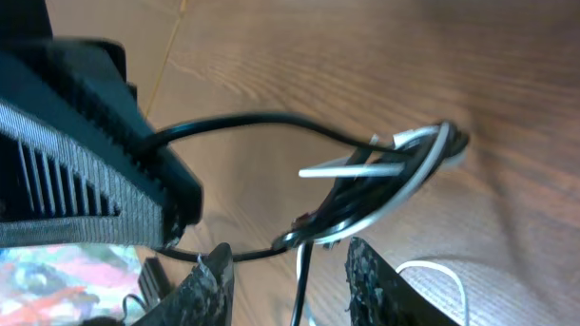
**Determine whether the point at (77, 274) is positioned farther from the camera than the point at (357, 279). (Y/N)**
Y

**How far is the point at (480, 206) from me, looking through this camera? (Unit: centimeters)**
The distance between the lens and the point at (480, 206) is 23.9 cm.

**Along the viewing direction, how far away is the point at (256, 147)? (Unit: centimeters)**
From where the picture was taken, the point at (256, 147) is about 46.2 cm away.

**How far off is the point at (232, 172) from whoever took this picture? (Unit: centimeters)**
In this image, the depth of the point at (232, 172) is roughly 49.7 cm.

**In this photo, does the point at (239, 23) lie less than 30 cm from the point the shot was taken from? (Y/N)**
N

